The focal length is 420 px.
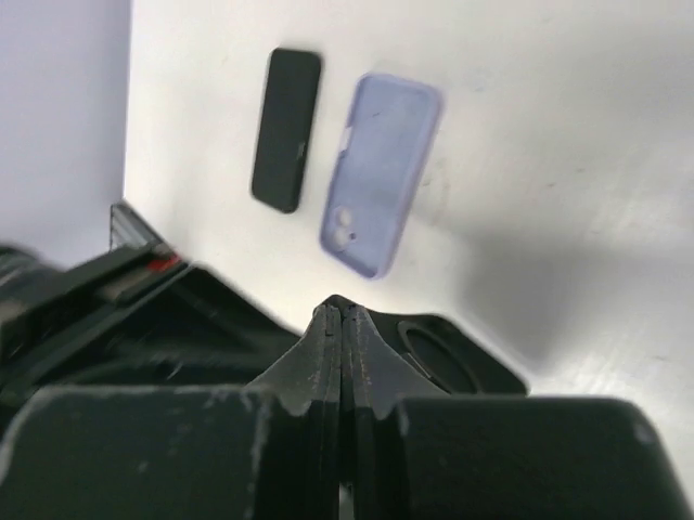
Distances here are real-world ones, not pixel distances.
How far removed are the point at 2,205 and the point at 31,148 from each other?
103mm

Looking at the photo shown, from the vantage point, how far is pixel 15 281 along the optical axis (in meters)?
0.149

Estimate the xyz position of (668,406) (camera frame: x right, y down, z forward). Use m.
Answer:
(0.164, 0.074, 0.214)

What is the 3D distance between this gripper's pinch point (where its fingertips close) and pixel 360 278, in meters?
0.208

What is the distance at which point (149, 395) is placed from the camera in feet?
0.110

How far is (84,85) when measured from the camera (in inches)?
25.28

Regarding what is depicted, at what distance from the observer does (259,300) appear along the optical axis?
47.0cm

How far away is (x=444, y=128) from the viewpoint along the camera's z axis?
0.940 feet

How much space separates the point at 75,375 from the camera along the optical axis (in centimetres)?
12.3

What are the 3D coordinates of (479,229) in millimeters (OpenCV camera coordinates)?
(86, -22, 277)

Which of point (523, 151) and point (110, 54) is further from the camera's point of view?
point (110, 54)

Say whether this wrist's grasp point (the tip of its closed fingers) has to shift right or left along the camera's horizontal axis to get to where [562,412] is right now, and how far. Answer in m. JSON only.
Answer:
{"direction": "right", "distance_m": 0.018}

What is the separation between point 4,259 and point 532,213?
26.0 centimetres

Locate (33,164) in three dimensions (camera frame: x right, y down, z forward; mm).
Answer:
(-498, -156, 658)

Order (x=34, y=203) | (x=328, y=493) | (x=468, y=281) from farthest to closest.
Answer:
(x=34, y=203) → (x=468, y=281) → (x=328, y=493)

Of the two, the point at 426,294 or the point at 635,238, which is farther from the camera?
the point at 426,294

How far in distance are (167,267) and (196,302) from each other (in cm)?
2.3

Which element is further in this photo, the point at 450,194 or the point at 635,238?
the point at 450,194

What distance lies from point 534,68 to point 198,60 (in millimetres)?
409

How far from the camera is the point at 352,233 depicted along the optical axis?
13.92 inches

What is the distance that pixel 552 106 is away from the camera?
0.238 m

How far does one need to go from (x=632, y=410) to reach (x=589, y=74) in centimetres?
24.5

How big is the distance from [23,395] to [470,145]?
0.259 m

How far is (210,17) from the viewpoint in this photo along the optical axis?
47.3 centimetres

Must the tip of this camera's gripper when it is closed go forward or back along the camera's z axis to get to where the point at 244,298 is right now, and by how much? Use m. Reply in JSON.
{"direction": "forward", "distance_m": 0.055}

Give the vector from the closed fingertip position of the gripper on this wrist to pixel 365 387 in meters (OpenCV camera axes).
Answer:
(0.005, 0.005, -0.073)

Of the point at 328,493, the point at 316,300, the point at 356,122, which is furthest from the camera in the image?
the point at 316,300
